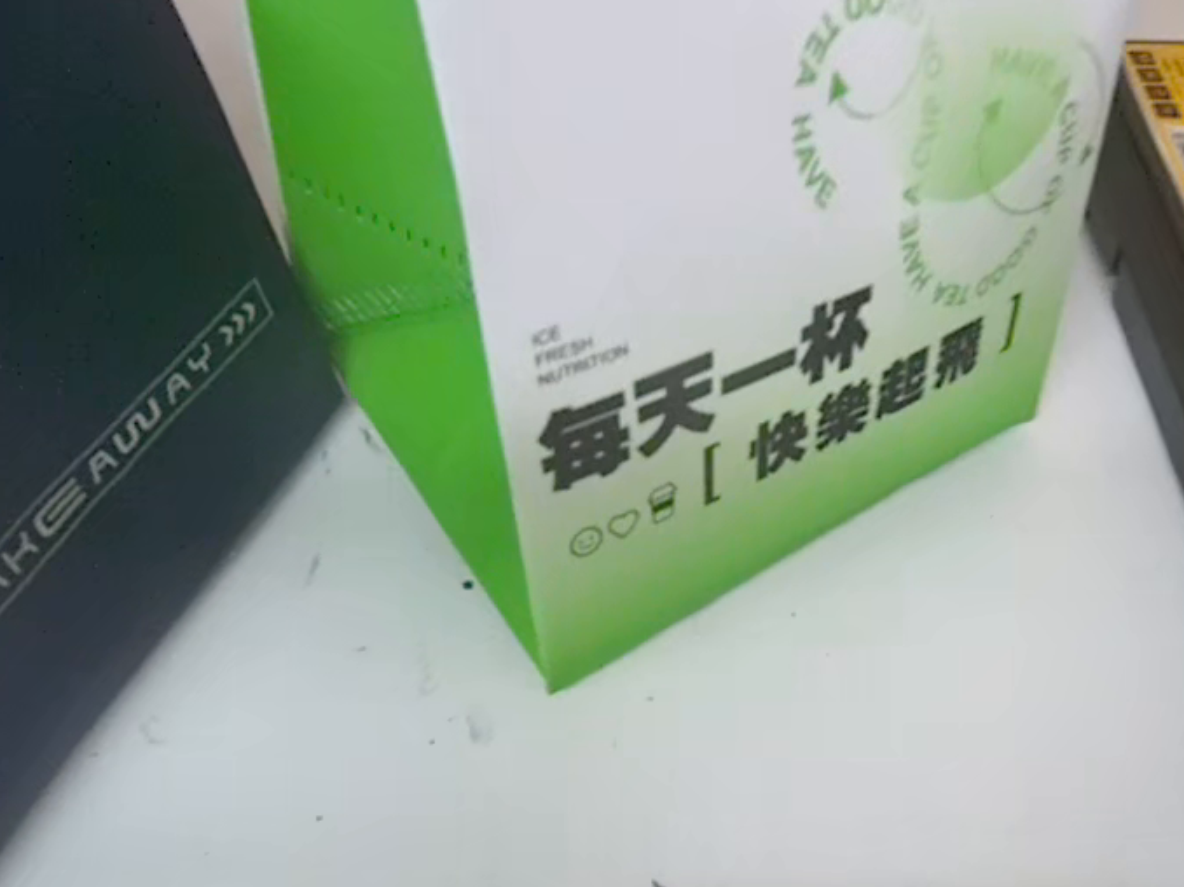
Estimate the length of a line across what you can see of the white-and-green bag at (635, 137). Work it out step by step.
True size ≈ 14.1 cm
Edge pixels: (273, 137), (1099, 137)
Apparent size = 1099 - 273 = 826 px
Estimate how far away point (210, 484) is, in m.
0.213
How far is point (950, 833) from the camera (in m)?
0.207
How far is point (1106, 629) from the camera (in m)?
0.235
